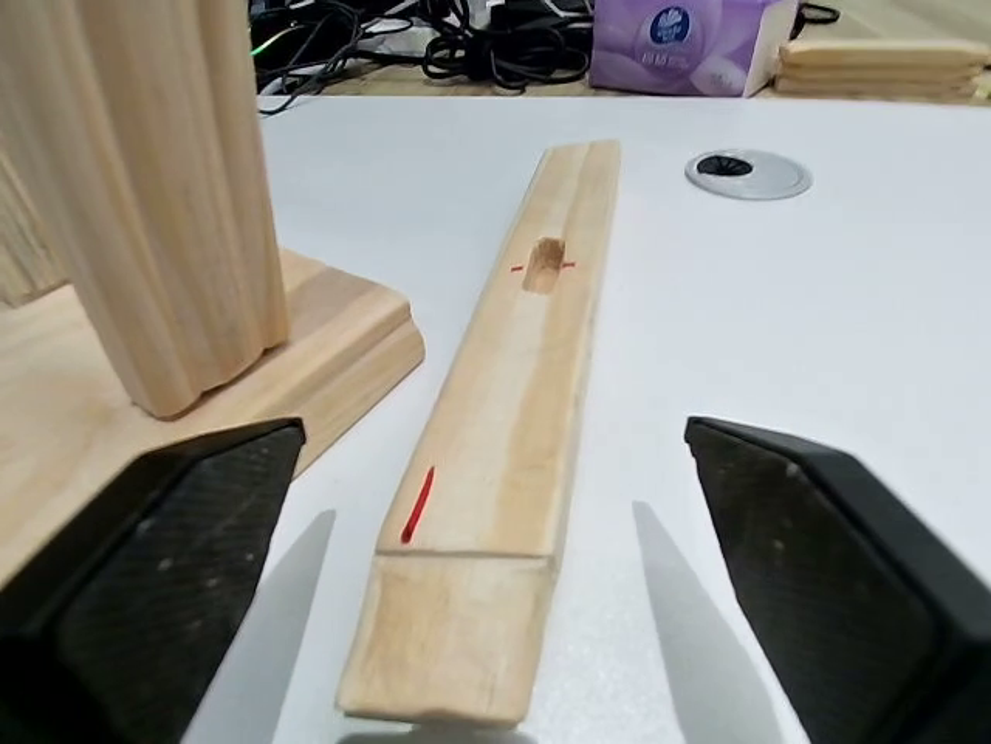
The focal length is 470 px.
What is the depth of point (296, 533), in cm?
11.7
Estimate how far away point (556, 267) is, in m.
0.157
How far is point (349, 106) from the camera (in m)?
0.349
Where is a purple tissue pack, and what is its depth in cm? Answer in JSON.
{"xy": [669, 47], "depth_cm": 32.8}
